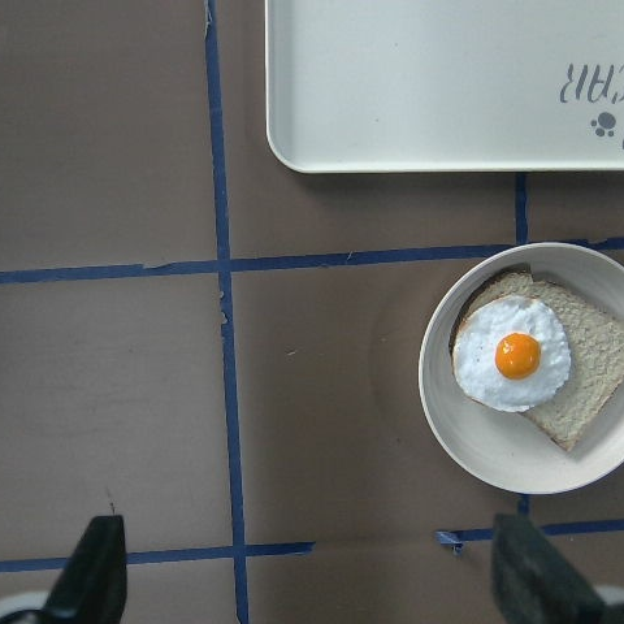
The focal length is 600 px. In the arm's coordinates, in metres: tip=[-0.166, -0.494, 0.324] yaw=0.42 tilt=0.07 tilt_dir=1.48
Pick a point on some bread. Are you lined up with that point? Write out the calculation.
Bread: pixel (607, 347)
Spot straight below the gripper: (261, 364)
Error right in the image ≈ 0.270 m
Error up in the image ≈ 0.009 m
Image right, in the arm's axes = (cos(yaw), sin(yaw)) = (cos(0.42), sin(0.42)) = (0.913, 0.408)
Image up, in the arm's axes = (-sin(yaw), cos(yaw)) = (-0.408, 0.913)
Move = error right × image right + error up × image up = 0.270 × (0.913, 0.408) + 0.009 × (-0.408, 0.913) = (0.243, 0.118) m
Target = tip + move = (-0.166, -0.494) + (0.243, 0.118) = (0.077, -0.376) m
Length of the move = √(0.243² + 0.118²) = 0.270 m
Lined up (within 0.02 m)? 0.270 ≥ 0.02, so no
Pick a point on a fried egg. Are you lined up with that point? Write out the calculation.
Fried egg: pixel (511, 354)
Spot straight below the gripper: (261, 364)
Error right in the image ≈ 0.188 m
Error up in the image ≈ 0.008 m
Image right, in the arm's axes = (cos(yaw), sin(yaw)) = (cos(0.42), sin(0.42)) = (0.913, 0.408)
Image up, in the arm's axes = (-sin(yaw), cos(yaw)) = (-0.408, 0.913)
Move = error right × image right + error up × image up = 0.188 × (0.913, 0.408) + 0.008 × (-0.408, 0.913) = (0.168, 0.084) m
Target = tip + move = (-0.166, -0.494) + (0.168, 0.084) = (0.002, -0.410) m
Length of the move = √(0.168² + 0.084²) = 0.188 m
Lined up (within 0.02 m)? 0.188 ≥ 0.02, so no
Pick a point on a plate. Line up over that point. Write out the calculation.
Plate: pixel (501, 447)
Spot straight below the gripper: (261, 364)
Error right in the image ≈ 0.194 m
Error up in the image ≈ -0.073 m
Image right, in the arm's axes = (cos(yaw), sin(yaw)) = (cos(0.42), sin(0.42)) = (0.913, 0.408)
Image up, in the arm's axes = (-sin(yaw), cos(yaw)) = (-0.408, 0.913)
Move = error right × image right + error up × image up = 0.194 × (0.913, 0.408) + (-0.073) × (-0.408, 0.913) = (0.207, 0.013) m
Target = tip + move = (-0.166, -0.494) + (0.207, 0.013) = (0.041, -0.481) m
Length of the move = √(0.207² + 0.013²) = 0.207 m
Lined up to begin with (within 0.02 m)? 0.207 ≥ 0.02, so no
